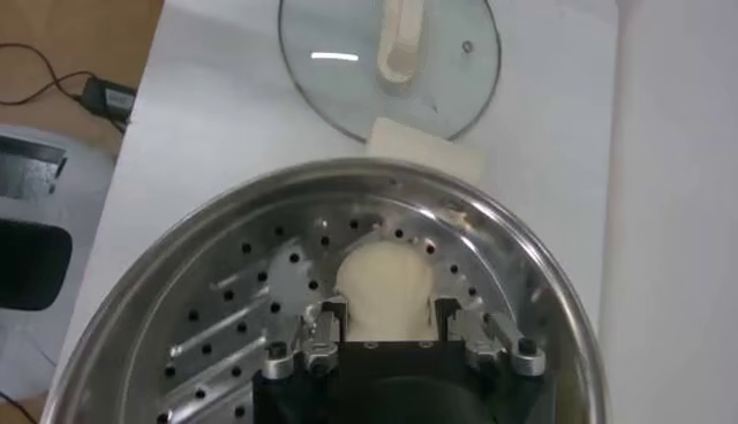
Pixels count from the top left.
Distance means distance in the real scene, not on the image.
- the spot at pixel (119, 326)–the spot at pixel (396, 169) distance: 0.171 m
- the spot at pixel (76, 251)–the spot at pixel (20, 338) distance: 0.186 m
- the spot at pixel (90, 91)–the spot at pixel (577, 241) distance: 1.241 m
- foreground pick, the spot at pixel (20, 338) vs the spot at pixel (90, 91): the spot at pixel (20, 338)
- camera depth of the spot at pixel (396, 169): 0.218 m
- farther from camera (the spot at pixel (31, 51) vs the spot at pixel (76, 251)): the spot at pixel (31, 51)
